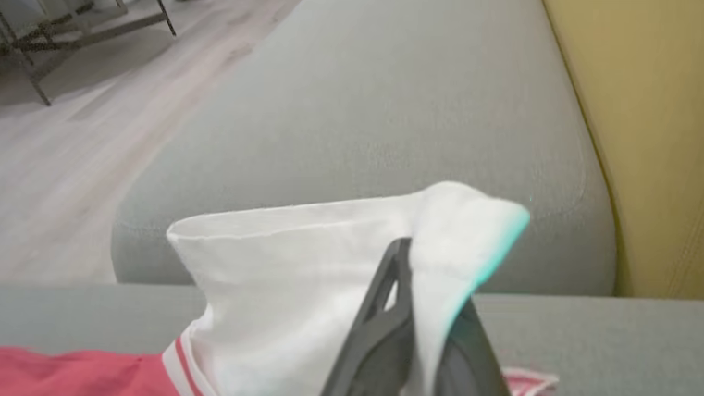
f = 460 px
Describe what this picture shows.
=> A dark gripper holds a white and red piece of fabric over a grey sofa, with a yellow upholstered surface on the right and a pale wood-look floor on the left.
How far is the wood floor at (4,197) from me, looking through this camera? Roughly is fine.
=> Somewhere near 1.4 meters.
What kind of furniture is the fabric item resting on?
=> A grey upholstered sofa
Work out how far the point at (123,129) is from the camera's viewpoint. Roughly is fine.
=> 1.6 meters, roughly.
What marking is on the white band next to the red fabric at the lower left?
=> It has a red stripe running along it.
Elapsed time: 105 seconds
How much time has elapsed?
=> The elapsed time is 105 seconds.
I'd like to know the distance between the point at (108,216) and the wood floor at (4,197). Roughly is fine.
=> ~0.4 meters
